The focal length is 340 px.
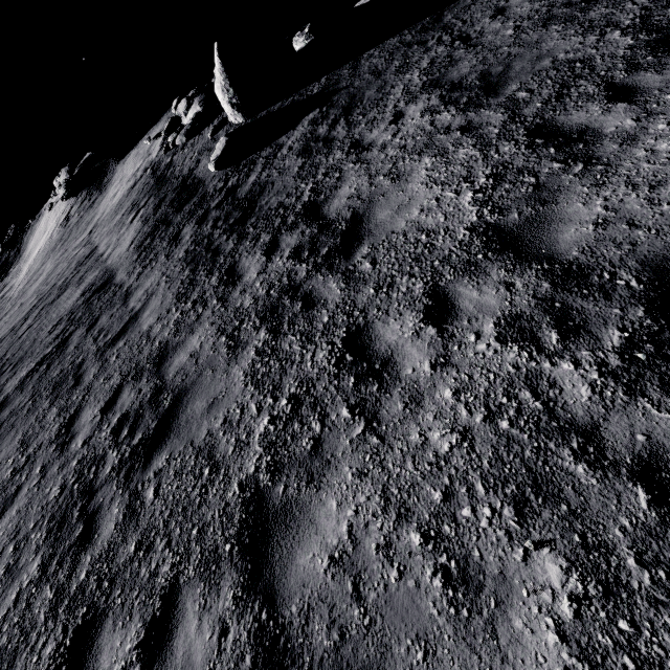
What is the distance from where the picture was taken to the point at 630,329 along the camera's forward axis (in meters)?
2.70

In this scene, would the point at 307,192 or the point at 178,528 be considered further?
the point at 307,192

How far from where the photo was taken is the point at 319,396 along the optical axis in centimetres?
382

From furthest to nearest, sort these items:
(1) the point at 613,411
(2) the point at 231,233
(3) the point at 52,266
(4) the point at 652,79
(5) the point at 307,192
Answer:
1. (3) the point at 52,266
2. (2) the point at 231,233
3. (5) the point at 307,192
4. (4) the point at 652,79
5. (1) the point at 613,411

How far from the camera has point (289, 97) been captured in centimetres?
1177

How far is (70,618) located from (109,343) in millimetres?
5574

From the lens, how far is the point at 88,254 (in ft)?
45.3

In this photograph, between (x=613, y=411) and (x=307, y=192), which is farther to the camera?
(x=307, y=192)

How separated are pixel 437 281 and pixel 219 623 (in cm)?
399

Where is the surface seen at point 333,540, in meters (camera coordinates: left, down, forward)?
(0.01, 1.71, 2.79)

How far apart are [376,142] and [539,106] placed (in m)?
3.14

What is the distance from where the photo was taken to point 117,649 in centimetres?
309

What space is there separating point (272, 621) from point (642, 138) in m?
6.25

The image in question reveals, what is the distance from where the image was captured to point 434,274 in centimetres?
415

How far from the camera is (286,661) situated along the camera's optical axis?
7.95ft

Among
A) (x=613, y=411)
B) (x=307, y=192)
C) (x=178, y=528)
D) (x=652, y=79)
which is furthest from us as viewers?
(x=307, y=192)

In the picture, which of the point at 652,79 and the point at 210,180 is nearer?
the point at 652,79

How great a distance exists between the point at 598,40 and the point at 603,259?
518 centimetres

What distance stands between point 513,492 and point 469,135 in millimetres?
5583

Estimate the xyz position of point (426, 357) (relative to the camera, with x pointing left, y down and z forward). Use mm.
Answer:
(-949, 233, 3471)

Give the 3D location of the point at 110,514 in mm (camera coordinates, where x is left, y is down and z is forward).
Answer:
(2838, 2269, 4234)

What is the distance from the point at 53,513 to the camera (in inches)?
189

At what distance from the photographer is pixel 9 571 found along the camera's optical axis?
446cm
